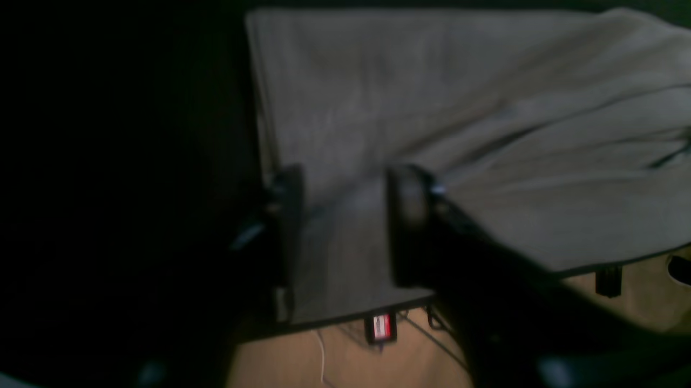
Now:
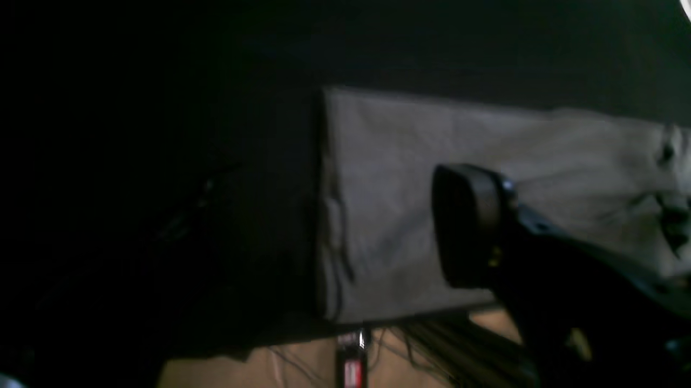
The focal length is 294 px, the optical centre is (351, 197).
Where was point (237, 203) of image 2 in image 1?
[158, 189]
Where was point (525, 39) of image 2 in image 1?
out of view
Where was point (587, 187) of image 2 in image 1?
[644, 122]
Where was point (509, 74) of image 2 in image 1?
out of view
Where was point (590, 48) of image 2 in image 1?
out of view
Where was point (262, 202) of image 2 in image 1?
[189, 184]
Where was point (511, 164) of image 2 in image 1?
[531, 101]
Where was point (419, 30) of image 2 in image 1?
out of view
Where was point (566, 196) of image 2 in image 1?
[611, 138]
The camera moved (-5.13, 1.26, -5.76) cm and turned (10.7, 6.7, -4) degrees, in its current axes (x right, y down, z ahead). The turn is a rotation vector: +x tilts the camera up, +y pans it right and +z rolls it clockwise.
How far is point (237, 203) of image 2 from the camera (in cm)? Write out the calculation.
Match in image 1: (158, 189)
Lens distortion: small
With the camera's turn undone = (158, 189) rotated by (-10.7, -6.7, 4) degrees = (102, 230)
Disparity in x = 102 - 237 = -135 px
Pixels from centre = 102 - 351 = -249 px
Depth = (focal length × move right - pixels from centre × move ahead) / disparity = (294 × (-5.13) - (-249) × (-5.76)) / (-135) = (-1508.22 - 1434.24) / (-135) = -2942.46 / (-135) = 21.8 cm
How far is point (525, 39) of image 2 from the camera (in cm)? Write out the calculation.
Match in image 1: out of view, so can't triangulate
Depth by eye ≈ 31.1 cm
